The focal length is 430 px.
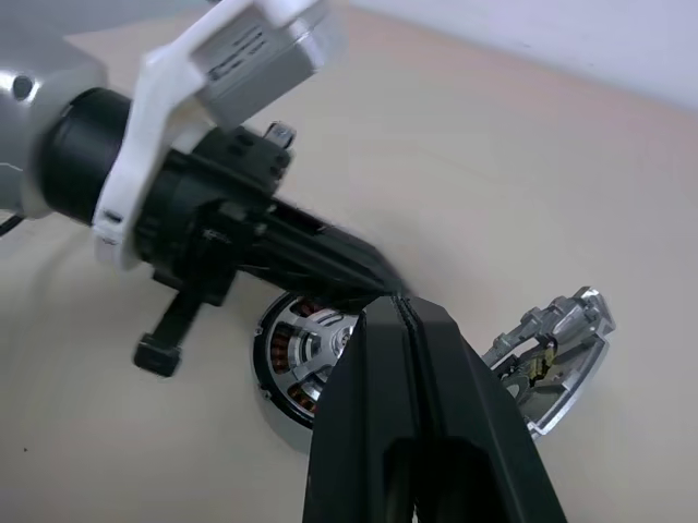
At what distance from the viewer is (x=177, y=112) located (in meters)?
0.129

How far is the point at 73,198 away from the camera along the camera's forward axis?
0.145 m

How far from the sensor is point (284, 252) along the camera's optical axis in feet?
0.502

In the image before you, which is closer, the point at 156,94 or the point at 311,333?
the point at 156,94

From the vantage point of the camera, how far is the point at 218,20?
113 millimetres

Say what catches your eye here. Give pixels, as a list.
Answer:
- lid [551,366]

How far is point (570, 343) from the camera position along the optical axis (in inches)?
5.69

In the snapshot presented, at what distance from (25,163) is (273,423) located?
0.152m

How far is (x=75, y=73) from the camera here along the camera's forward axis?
14.1 centimetres

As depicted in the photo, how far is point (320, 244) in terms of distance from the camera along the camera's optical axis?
0.157 m

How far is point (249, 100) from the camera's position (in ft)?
0.424

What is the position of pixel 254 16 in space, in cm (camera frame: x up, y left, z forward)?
(6.5, 2.4, 11.2)

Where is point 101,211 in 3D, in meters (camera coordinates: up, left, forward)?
(0.016, 0.077, 0.135)

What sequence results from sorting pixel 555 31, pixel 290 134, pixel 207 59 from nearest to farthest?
pixel 207 59 → pixel 290 134 → pixel 555 31

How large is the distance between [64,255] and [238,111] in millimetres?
201

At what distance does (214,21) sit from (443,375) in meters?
0.106

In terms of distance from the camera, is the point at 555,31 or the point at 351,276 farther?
the point at 555,31

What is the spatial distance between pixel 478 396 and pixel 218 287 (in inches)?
4.48
